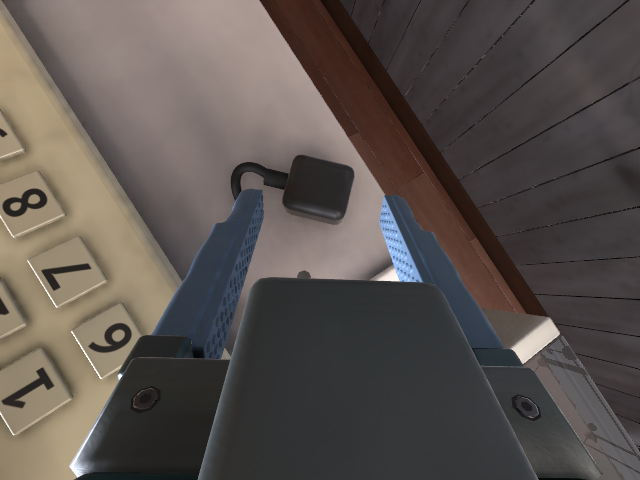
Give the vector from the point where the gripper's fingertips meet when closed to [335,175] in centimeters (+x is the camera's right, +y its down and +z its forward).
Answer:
(0.8, -2.1, 2.3)

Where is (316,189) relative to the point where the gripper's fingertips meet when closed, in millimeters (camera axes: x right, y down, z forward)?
(-3, -12, 21)

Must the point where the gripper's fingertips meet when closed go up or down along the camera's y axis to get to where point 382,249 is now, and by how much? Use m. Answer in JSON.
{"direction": "down", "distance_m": 0.025}

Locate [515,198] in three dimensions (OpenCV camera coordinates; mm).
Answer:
(614, -130, 997)

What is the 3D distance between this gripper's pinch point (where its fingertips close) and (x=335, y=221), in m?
0.03

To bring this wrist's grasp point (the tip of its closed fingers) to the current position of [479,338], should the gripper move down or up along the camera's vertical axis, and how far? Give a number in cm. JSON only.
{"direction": "down", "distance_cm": 4.3}

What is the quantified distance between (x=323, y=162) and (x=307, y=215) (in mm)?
33

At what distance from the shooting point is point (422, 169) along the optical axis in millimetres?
1282

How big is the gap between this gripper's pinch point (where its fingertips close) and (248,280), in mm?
85

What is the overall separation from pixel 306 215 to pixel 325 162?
0.112ft

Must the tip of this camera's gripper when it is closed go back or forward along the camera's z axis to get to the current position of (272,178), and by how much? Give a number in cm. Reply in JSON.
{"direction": "forward", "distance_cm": 2.6}

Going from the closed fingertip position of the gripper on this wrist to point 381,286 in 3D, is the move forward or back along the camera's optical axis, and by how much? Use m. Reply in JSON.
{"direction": "back", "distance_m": 0.118}

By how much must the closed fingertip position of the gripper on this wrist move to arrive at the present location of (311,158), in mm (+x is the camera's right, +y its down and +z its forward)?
(-7, -32, 25)

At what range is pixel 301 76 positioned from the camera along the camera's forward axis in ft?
0.80

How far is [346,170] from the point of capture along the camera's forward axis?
0.19m

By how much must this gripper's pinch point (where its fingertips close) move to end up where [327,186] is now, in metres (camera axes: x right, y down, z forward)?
(0.003, -0.014, 0.021)

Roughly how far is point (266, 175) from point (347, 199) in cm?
5.2

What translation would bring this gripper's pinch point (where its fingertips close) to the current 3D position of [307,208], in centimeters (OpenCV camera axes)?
(-0.9, -0.1, 2.0)

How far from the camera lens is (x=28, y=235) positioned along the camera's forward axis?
15.6cm

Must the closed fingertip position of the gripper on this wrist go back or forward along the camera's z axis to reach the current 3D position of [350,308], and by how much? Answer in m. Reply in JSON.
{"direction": "back", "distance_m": 0.122}
